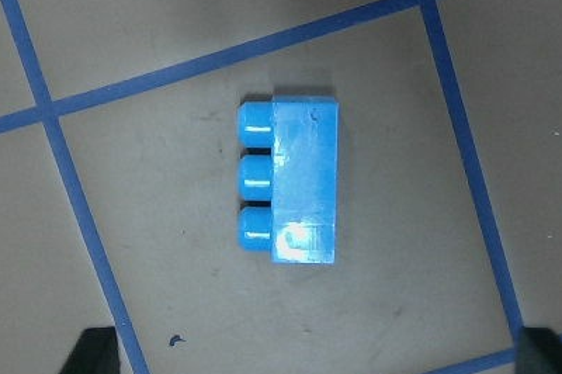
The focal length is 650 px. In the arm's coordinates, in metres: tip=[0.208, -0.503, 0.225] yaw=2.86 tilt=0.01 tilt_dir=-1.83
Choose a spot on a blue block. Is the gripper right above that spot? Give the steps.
Blue block: pixel (292, 176)
Where the gripper would land: (295, 168)
Offset right in the image ≈ -0.001 m
Offset up in the image ≈ -0.004 m
Image right, in the arm's axes = (cos(yaw), sin(yaw)) = (cos(2.86), sin(2.86)) = (-0.961, 0.278)
Image up, in the arm's axes = (-sin(yaw), cos(yaw)) = (-0.278, -0.961)
Move = offset right × image right + offset up × image up = -0.001 × (-0.961, 0.278) + (-0.004) × (-0.278, -0.961) = (0.002, 0.004) m
Goal = tip + move = (0.208, -0.503) + (0.002, 0.004) = (0.210, -0.499) m
Length of the move = √(0.002² + 0.004²) = 0.004 m
Lined up (within 0.02 m)? 0.004 < 0.02, so yes
